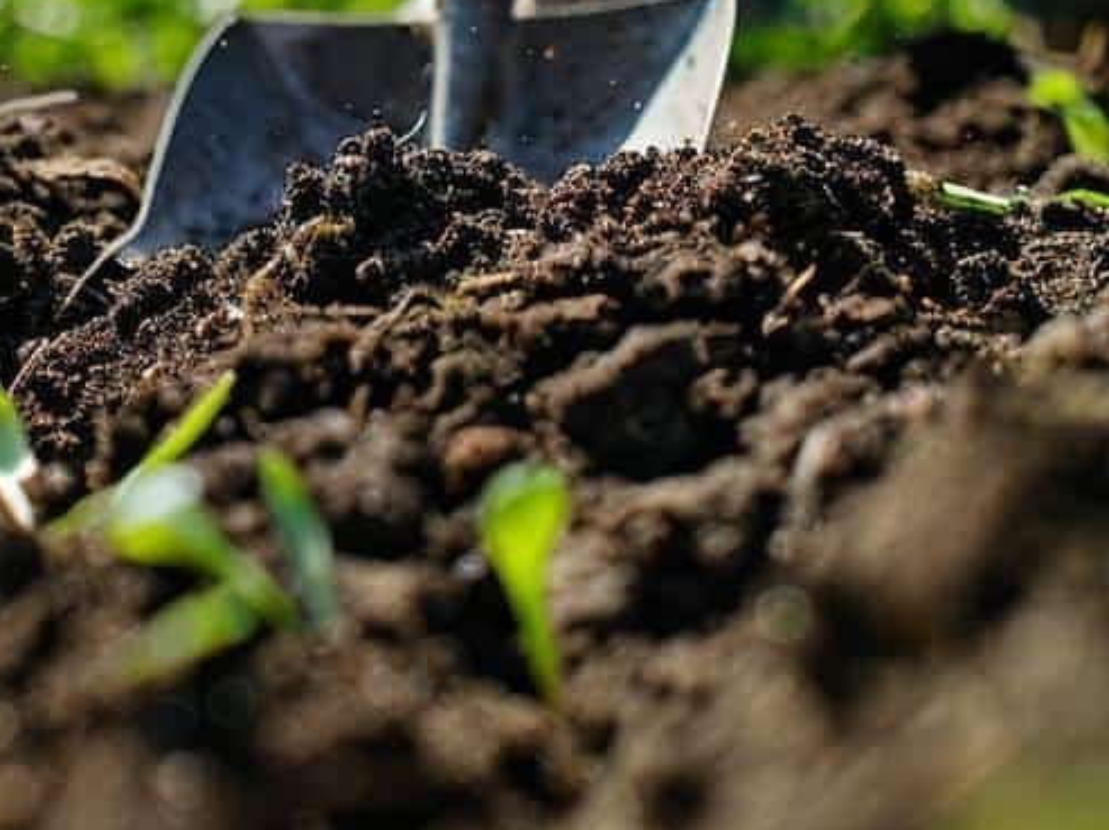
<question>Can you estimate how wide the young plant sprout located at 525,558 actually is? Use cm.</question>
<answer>1.1 centimetres</answer>
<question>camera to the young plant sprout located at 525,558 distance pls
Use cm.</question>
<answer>35.9 centimetres</answer>
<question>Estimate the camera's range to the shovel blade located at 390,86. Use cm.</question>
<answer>68.7 centimetres</answer>
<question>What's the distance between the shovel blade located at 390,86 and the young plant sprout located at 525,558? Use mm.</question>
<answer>336 millimetres</answer>
